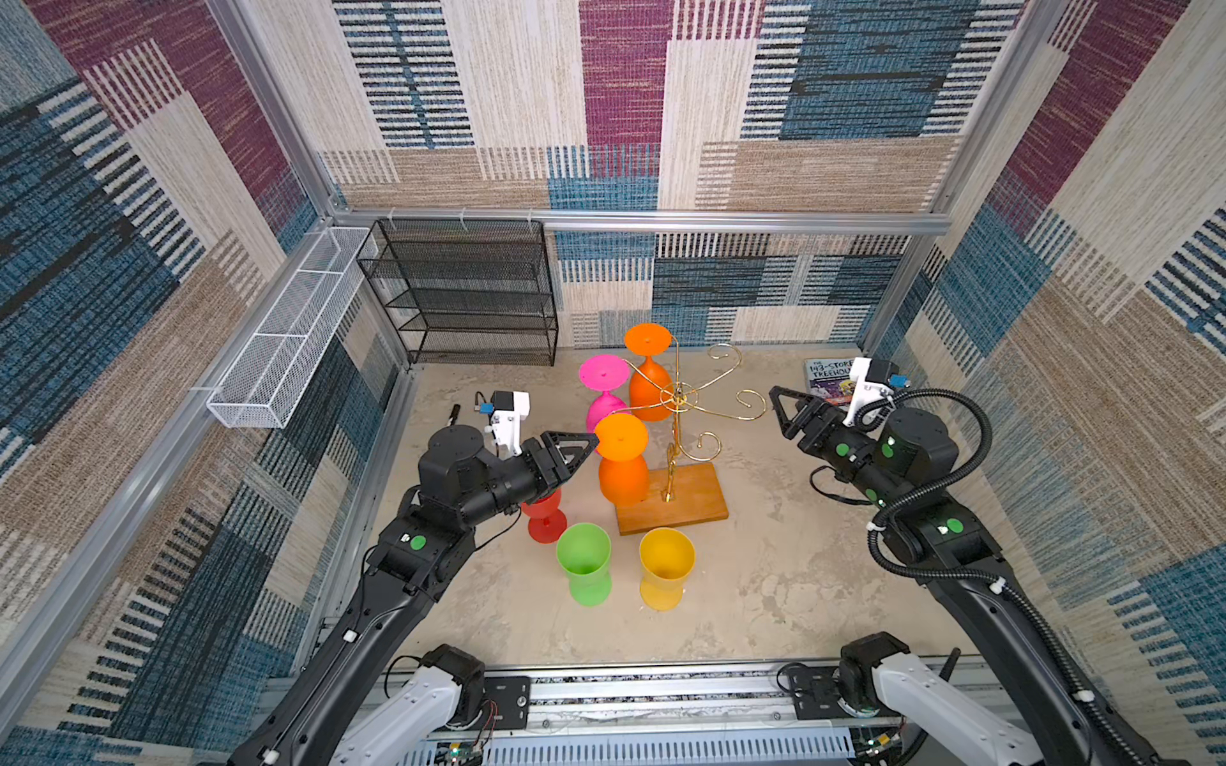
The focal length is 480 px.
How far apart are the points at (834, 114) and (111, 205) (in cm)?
102.9
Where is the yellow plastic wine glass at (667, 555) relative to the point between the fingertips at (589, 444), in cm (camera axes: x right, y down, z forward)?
12.1, 19.3, 12.3
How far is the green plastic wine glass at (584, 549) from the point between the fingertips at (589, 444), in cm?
22.3
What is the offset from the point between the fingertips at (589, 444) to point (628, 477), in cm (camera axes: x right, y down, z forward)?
5.5, 5.8, 7.1
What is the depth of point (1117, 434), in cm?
64.7
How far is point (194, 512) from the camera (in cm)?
64.8
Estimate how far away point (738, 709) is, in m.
0.75
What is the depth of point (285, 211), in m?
0.84
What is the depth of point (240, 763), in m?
0.39
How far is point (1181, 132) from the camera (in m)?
0.56
